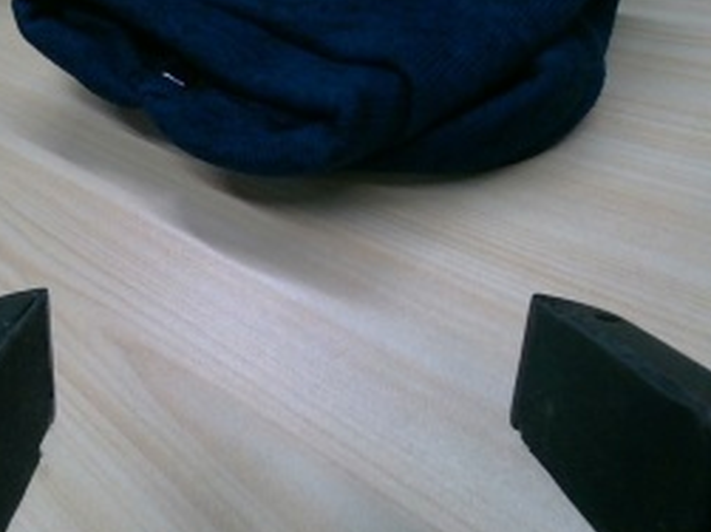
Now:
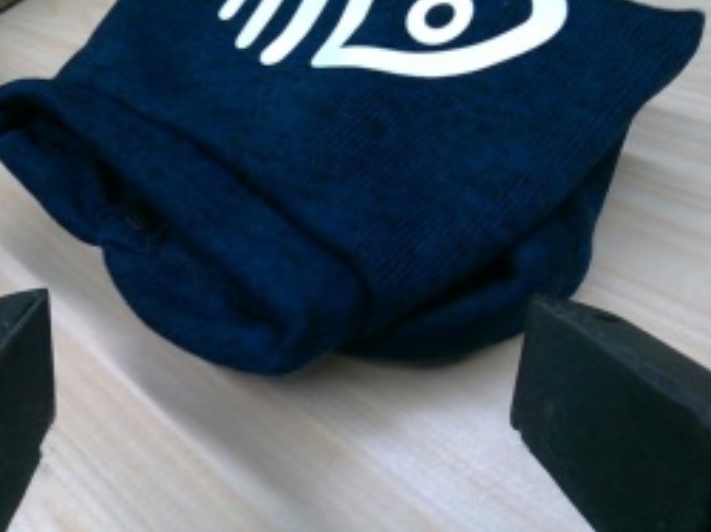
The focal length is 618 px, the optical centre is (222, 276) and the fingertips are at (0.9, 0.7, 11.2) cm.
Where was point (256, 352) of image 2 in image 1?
[309, 143]
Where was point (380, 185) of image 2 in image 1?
[409, 11]
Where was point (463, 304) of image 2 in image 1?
[496, 102]
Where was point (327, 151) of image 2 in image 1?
out of view
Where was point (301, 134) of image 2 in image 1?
out of view
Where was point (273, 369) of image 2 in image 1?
[326, 158]
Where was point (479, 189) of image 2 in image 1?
[502, 3]
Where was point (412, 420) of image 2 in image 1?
[453, 225]
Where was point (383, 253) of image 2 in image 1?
[421, 51]
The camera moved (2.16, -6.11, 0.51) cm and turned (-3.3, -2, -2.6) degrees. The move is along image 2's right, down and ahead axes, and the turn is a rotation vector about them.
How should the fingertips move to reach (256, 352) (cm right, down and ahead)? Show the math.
In image 1: (309, 143)
Lens distortion: small
Corrected for the turn = (309, 143) rotated by (3.3, 2, 2.6) degrees = (339, 109)
Shift in y = 109 - 352 = -243 px
Pixels from centre = 109 - 276 = -167 px
Depth = (focal length * move down - pixels from centre * move ahead) / shift = (618 * (-6.11) - (-167) * 0.51) / (-243) = (-3775.98 - (-85.17)) / (-243) = -3690.81 / (-243) = 15.2 cm
Right of the camera = (x - centre x) * depth / focal length = (256 - 222) * 15.2 / 618 = 0.8 cm
Down from the camera = (y - centre y) * depth / focal length = (352 - 276) * 15.2 / 618 = 1.9 cm
Offset = (right, down, depth) - fingertips = (0.8, 1.9, 15.2) - (0.9, 0.7, 11.2) = (-0.1, 1.2, 4.0) cm
Between the fingers? no
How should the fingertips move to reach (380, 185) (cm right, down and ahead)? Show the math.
In image 1: (409, 11)
Lens distortion: small
Corrected for the turn = (409, 11) rotated by (3.3, 2, 2.6) degrees = (451, -26)
Shift in y = -26 - 185 = -211 px
Pixels from centre = -26 - 276 = -302 px
Depth = (focal length * move down - pixels from centre * move ahead) / shift = (618 * (-6.11) - (-302) * 0.51) / (-211) = (-3775.98 - (-154.02)) / (-211) = -3621.96 / (-211) = 17.2 cm
Right of the camera = (x - centre x) * depth / focal length = (380 - 222) * 17.2 / 618 = 4.4 cm
Down from the camera = (y - centre y) * depth / focal length = (185 - 276) * 17.2 / 618 = -2.5 cm
Offset = (right, down, depth) - fingertips = (4.4, -2.5, 17.2) - (0.9, 0.7, 11.2) = (3.5, -3.2, 6.0) cm
Between the fingers? no
